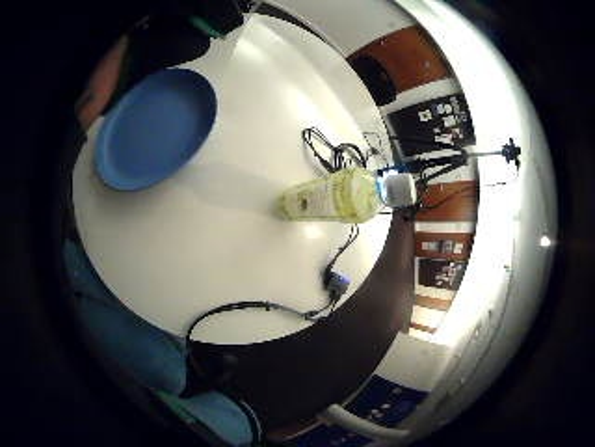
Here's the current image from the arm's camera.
Tell me the distance from the viewpoint to point (x=263, y=270).
239 millimetres.
Let me know the depth of point (x=266, y=270).
243 millimetres.
Would you say point (x=266, y=269) sits under 130 millimetres away from the camera? Answer yes or no.
No.
Find the depth of point (x=263, y=228).
244 millimetres.
how far is point (x=263, y=228) from point (x=263, y=270) in real life
78 millimetres.
how far is it point (x=266, y=269) to point (x=266, y=270)
4 millimetres.
